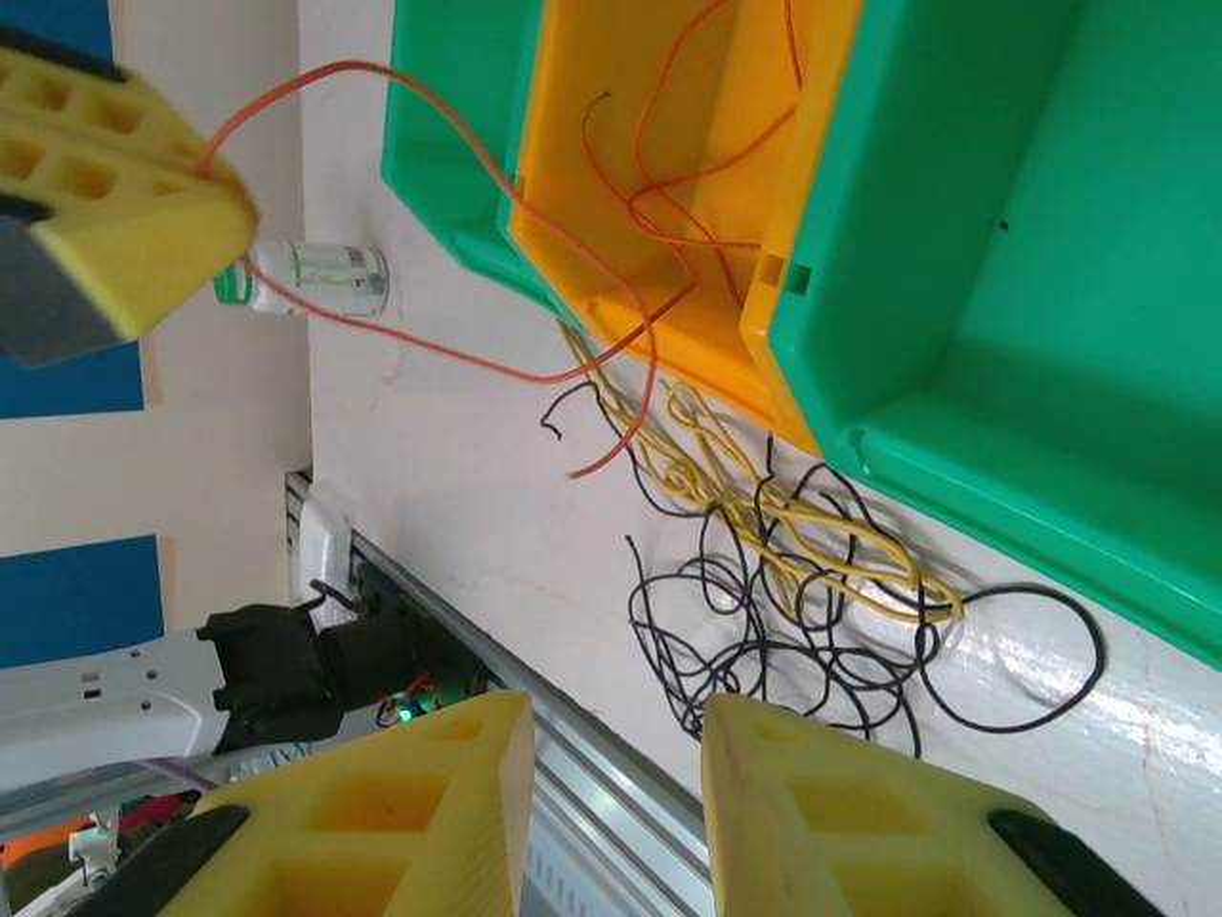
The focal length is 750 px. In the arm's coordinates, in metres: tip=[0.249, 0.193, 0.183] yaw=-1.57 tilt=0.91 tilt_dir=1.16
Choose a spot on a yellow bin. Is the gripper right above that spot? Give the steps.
Yellow bin: at (604, 52)
Where the gripper would land: (1040, 548)
Offset right in the image ≈ -0.138 m
Offset up in the image ≈ 0.145 m
Image right, in the arm's axes = (cos(yaw), sin(yaw)) = (cos(-1.57), sin(-1.57)) = (0.001, -1.000)
Image up, in the arm's axes = (-sin(yaw), cos(yaw)) = (1.000, 0.001)
Move = offset right × image right + offset up × image up = -0.138 × (0.001, -1.000) + 0.145 × (1.000, 0.001) = (0.145, 0.138) m
Goal = tip + move = (0.249, 0.193) + (0.145, 0.138) = (0.394, 0.331) m
Length of the move = √(0.145² + 0.138²) = 0.200 m
Lined up (within 0.02 m)? 0.200 ≥ 0.02, so no
